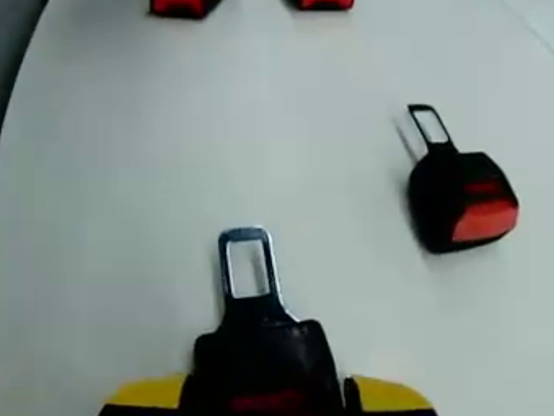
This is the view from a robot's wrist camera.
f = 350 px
- pixel (325, 85) z distance from camera: 8.2 inches
- pixel (79, 411) depth: 4.3 inches
- farther from lens, pixel (294, 119) or pixel (439, 389): pixel (294, 119)
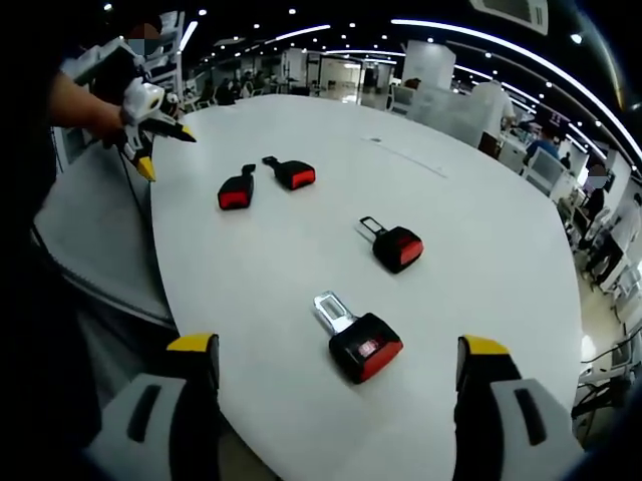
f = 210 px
- pixel (286, 167) z distance from camera: 13.4 inches
- pixel (298, 70) depth: 176.3 inches
- farther from lens, pixel (331, 231) or pixel (422, 367): pixel (331, 231)
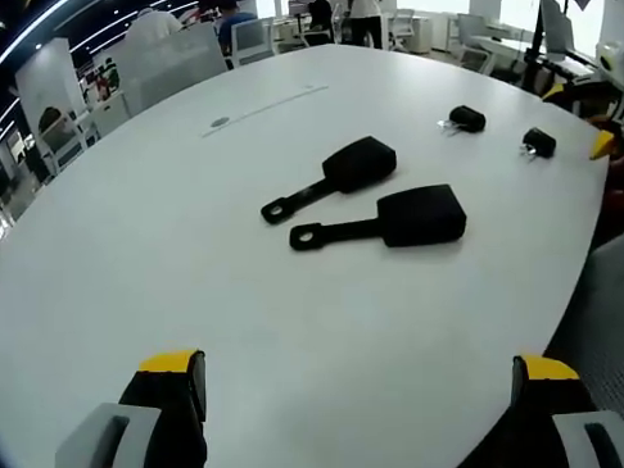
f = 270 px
- pixel (252, 349) z distance from camera: 7.4 inches
- pixel (302, 104) depth: 18.2 inches
- farther from lens, pixel (414, 340) or pixel (583, 144): pixel (583, 144)
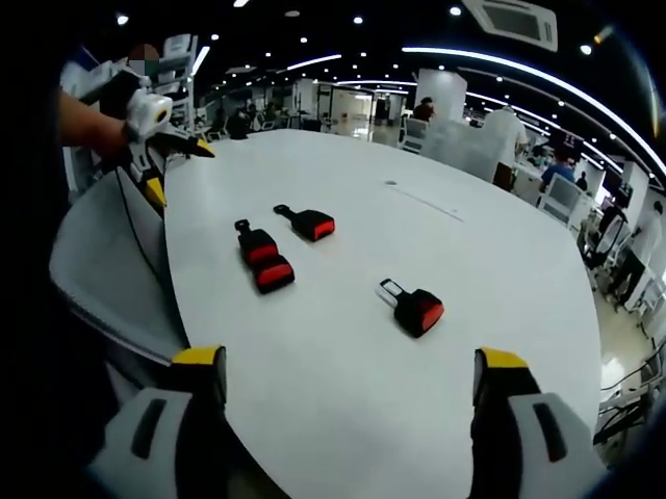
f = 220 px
- pixel (249, 329) z distance from camera: 9.0 inches
- pixel (246, 327) depth: 9.0 inches
- farther from lens, pixel (438, 194) or pixel (182, 143): pixel (438, 194)
